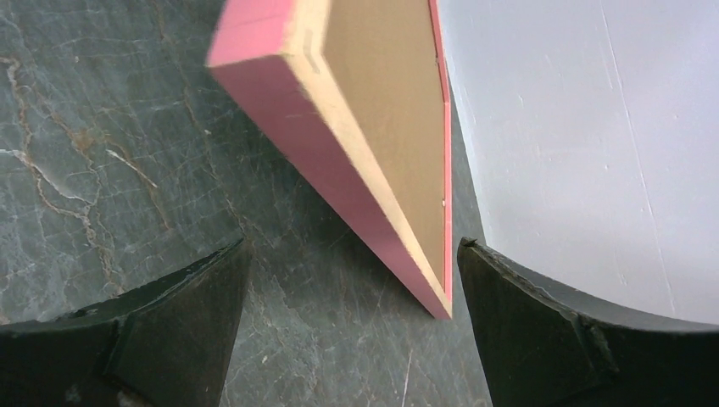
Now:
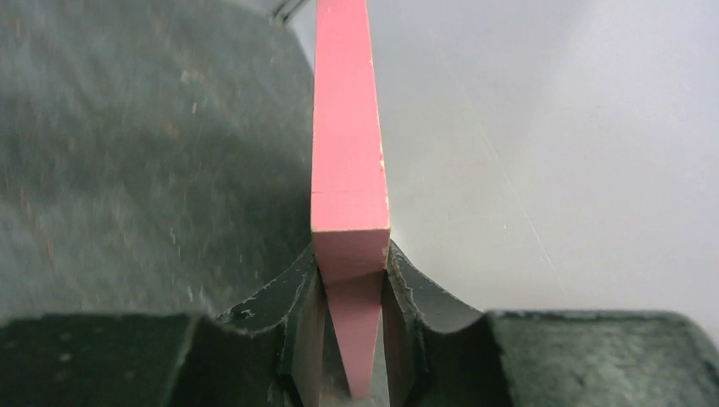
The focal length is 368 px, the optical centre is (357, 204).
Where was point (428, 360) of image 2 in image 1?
on the gripper
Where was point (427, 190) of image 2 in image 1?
[522, 110]
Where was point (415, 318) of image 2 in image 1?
on the gripper
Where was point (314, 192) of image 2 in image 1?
moved
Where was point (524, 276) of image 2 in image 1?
[612, 222]
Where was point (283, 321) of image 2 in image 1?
on the gripper
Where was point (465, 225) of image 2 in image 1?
[556, 156]
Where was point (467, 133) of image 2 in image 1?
[590, 49]
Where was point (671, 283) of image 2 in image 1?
out of view
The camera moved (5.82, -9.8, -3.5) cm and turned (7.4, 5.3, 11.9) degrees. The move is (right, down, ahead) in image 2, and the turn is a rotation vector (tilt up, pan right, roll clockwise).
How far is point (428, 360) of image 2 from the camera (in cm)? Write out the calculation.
Match in image 1: it moves with the camera, so can't triangulate
Depth by eye ≈ 5.3 cm
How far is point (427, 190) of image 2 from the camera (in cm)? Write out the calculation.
Match in image 1: (522, 110)
Lens distortion: small
With the camera's turn undone = (522, 110) rotated by (-7.4, -5.3, -11.9) degrees = (462, 135)
Parallax in y = 135 - 190 = -55 px
Pixels from centre = 135 - 204 = -69 px
Depth = (focal length × move down - pixels from centre × move ahead) / parallax = (368 × (-9.8) - (-69) × (-3.5)) / (-55) = (-3606.4 - 241.5) / (-55) = -3847.9 / (-55) = 70.0 cm
